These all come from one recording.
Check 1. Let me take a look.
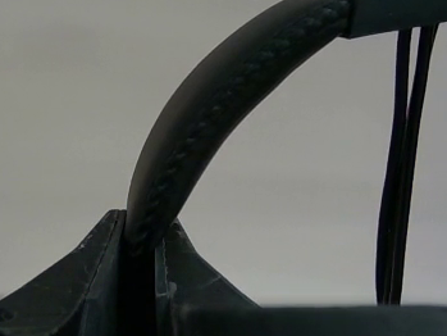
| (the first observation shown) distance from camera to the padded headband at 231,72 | 10.9cm |
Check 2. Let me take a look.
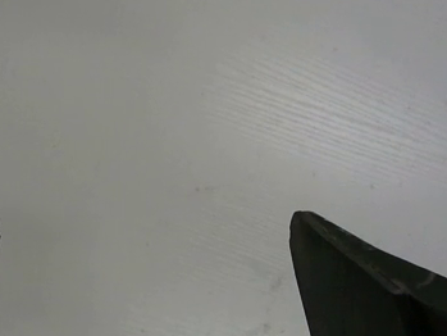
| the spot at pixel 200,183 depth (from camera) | 37.7cm |
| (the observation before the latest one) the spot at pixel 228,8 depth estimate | 47.3cm |
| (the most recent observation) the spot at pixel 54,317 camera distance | 36.0cm |
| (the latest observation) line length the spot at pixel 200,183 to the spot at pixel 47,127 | 12.0cm |
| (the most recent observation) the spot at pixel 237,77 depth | 37.9cm |
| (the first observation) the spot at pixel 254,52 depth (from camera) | 10.9cm |
